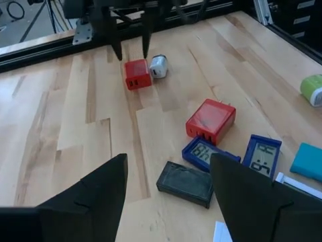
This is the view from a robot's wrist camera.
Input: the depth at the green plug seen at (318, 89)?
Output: around 29.5 centimeters
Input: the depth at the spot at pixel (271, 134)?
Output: around 28.9 centimeters
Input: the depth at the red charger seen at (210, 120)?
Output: around 28.7 centimeters
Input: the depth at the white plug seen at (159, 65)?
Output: around 39.8 centimeters
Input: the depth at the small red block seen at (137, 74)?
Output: around 39.1 centimeters
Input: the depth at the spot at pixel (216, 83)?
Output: around 38.1 centimeters
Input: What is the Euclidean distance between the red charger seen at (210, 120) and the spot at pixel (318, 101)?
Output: around 15.2 centimeters
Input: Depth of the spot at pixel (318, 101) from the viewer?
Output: around 30.2 centimeters
